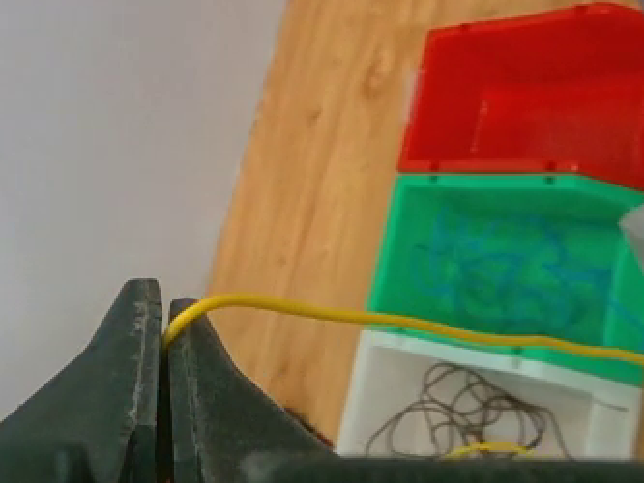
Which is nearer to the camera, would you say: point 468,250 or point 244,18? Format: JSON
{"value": "point 468,250"}
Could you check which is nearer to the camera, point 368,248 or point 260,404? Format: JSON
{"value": "point 260,404"}
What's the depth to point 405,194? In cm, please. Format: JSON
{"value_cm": 65.1}
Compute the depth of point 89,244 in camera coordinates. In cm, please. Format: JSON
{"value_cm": 76.7}
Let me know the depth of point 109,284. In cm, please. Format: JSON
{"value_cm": 79.1}
